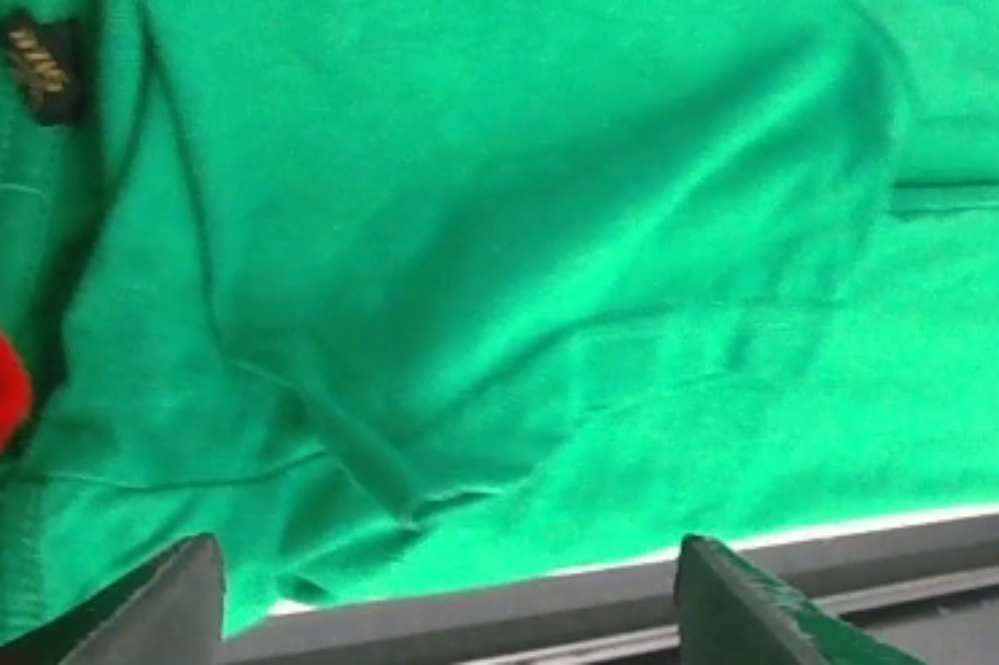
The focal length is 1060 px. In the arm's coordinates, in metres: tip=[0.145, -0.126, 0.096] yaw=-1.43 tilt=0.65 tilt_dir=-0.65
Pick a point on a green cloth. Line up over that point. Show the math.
Green cloth: pixel (593, 168)
Going straight down, the gripper lands at: (252, 383)
Error right in the image ≈ 0.081 m
Error up in the image ≈ 0.035 m
Image right, in the arm's axes = (cos(yaw), sin(yaw)) = (cos(-1.43), sin(-1.43)) = (0.140, -0.990)
Image up, in the arm's axes = (-sin(yaw), cos(yaw)) = (0.990, 0.140)
Move = error right × image right + error up × image up = 0.081 × (0.140, -0.990) + 0.035 × (0.990, 0.140) = (0.046, -0.075) m
Goal = tip + move = (0.145, -0.126) + (0.046, -0.075) = (0.191, -0.201) m
Distance to move = √(0.046² + (-0.075)²) = 0.088 m
Lined up before moving (within 0.02 m)? 0.088 ≥ 0.02, so no
